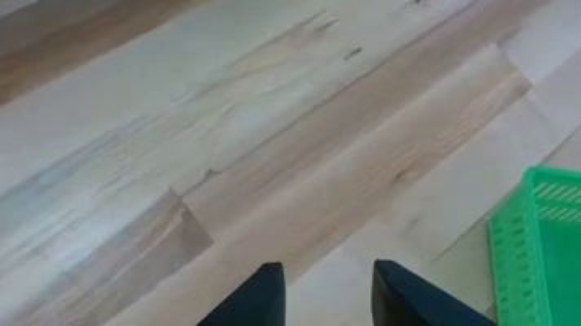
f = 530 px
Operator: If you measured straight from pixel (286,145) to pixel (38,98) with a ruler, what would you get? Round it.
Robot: 14 cm
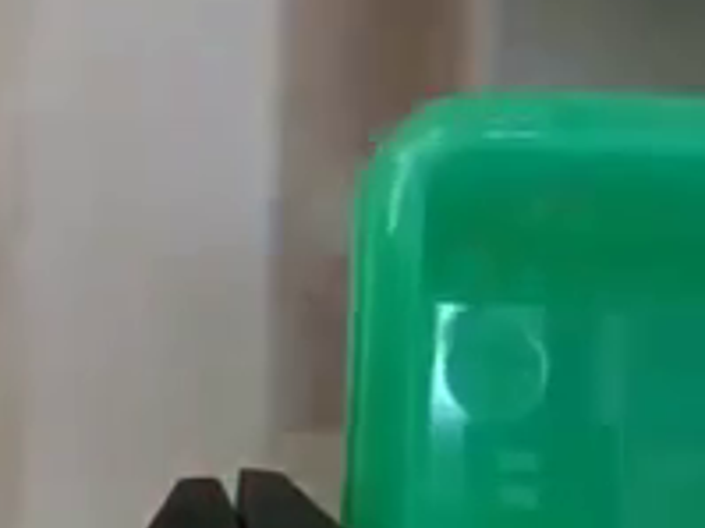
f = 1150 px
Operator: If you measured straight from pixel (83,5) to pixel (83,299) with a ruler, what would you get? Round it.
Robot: 5 cm
